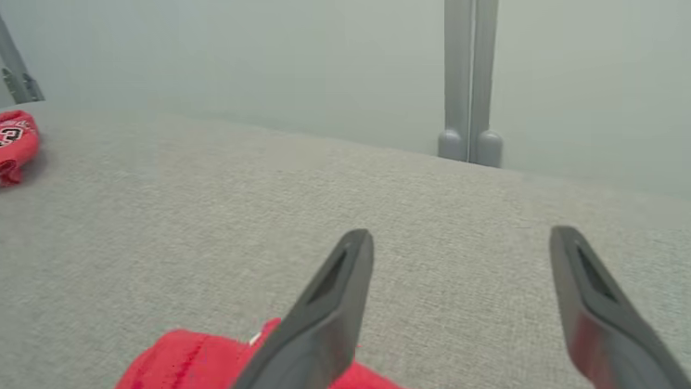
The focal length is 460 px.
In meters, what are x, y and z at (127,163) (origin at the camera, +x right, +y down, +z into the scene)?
(-0.189, -0.027, 0.453)

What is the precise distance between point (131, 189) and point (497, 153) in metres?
0.528

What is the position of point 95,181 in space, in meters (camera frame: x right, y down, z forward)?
(-0.204, -0.010, 0.430)

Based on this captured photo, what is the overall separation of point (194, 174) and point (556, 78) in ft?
1.609

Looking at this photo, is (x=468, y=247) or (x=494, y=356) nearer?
(x=494, y=356)

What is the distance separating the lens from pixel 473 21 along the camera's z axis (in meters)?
0.636

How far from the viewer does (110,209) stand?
1.273ft

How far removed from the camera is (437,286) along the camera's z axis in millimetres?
276

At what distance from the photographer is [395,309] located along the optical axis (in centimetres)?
26.6

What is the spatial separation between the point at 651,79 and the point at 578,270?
614 millimetres

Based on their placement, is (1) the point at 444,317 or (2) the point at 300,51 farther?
(2) the point at 300,51

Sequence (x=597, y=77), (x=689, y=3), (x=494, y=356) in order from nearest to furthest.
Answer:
(x=494, y=356) < (x=689, y=3) < (x=597, y=77)

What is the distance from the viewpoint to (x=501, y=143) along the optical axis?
0.718m

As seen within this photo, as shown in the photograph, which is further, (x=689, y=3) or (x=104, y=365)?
(x=689, y=3)

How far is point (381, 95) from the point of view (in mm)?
764

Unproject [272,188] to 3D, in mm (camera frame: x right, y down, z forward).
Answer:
(-57, -4, 391)

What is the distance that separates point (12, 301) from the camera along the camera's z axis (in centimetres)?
31.9

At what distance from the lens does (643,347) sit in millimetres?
65

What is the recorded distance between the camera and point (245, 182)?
1.324 feet

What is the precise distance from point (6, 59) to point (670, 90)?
1.314 metres

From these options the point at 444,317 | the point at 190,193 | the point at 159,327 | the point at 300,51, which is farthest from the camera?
the point at 300,51

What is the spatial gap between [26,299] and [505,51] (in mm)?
592

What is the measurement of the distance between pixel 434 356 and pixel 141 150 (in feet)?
1.172
